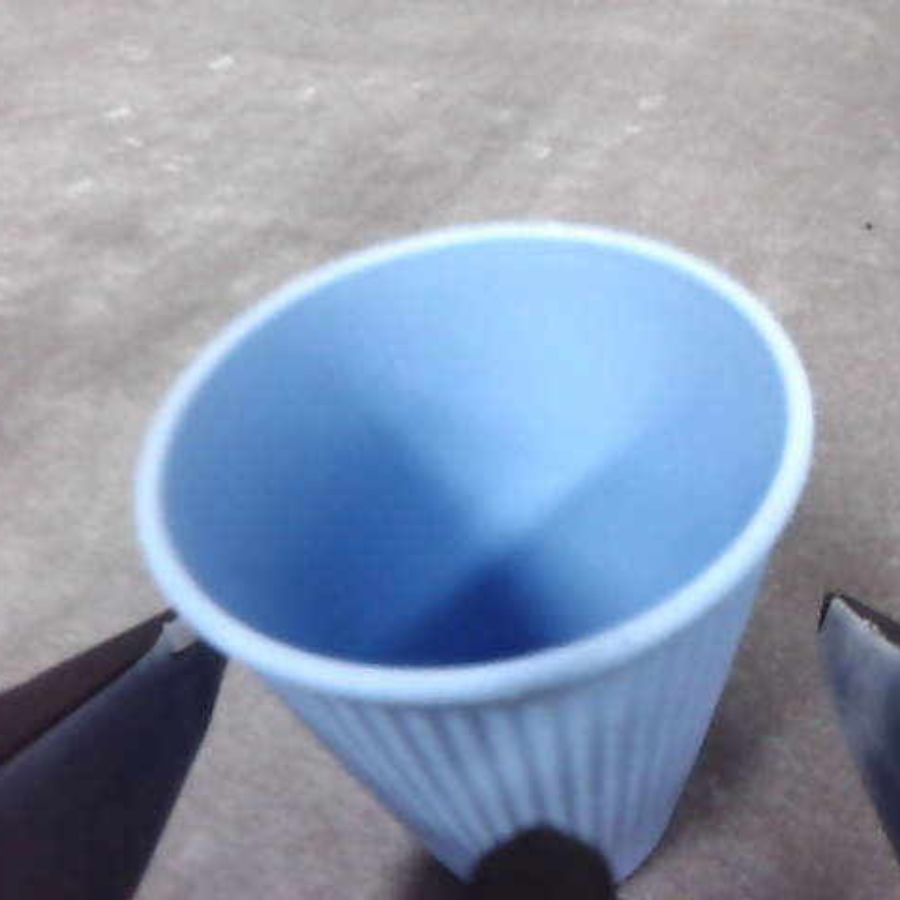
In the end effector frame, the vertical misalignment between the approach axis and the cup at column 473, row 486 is 8 millimetres up.
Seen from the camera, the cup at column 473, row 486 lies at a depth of 159 millimetres.
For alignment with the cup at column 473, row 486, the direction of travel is left.
